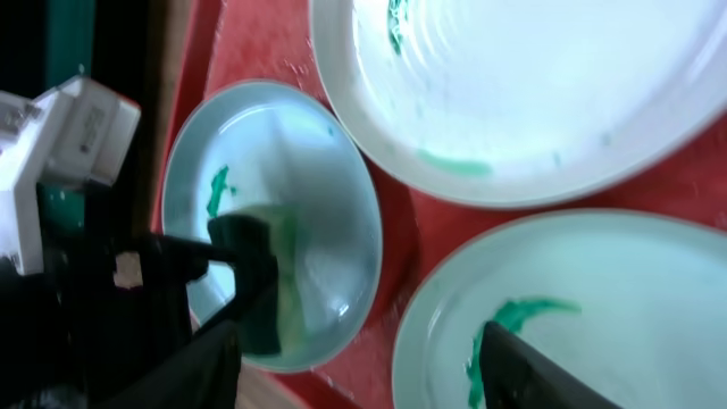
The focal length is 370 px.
Estimate depth: the tray seen at <397, 245>. [centimeters] Round it.
21 cm

I want to know how far the white plate seen at <545, 78> is from the tray seen at <397, 245>. [centimeters] Round it.
11 cm

Quick one: depth of the white plate seen at <545, 78> (centimeters)? Round it.
17 cm

Depth reading at the surface at <676, 280> (centimeters)? Round it.
15 cm

Any idea how far the surface at <644, 149> is from the surface at <440, 59> (centimeters)? Round it.
10 cm

Tell me the distance from the viewpoint to the surface at <358, 186>. [centimeters] Round it.
22 cm

How far off is the surface at <529, 276> from whoever took this picture (centimeters)? Round it.
17 cm

